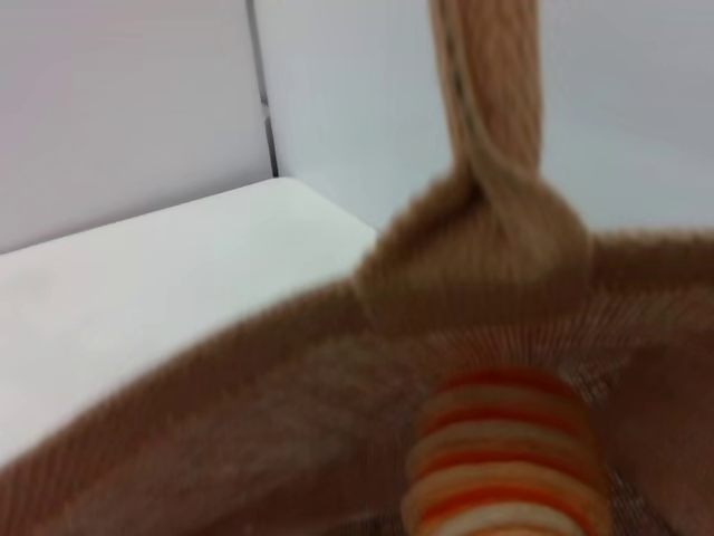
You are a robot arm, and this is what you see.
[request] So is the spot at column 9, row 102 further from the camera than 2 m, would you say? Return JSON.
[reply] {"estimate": false}
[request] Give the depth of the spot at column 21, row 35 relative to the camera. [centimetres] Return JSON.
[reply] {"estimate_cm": 64.7}
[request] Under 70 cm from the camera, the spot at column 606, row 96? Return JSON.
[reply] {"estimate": true}
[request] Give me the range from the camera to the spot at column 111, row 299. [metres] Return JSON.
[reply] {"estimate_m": 0.604}
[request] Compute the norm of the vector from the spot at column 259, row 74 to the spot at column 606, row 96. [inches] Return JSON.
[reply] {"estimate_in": 19.7}
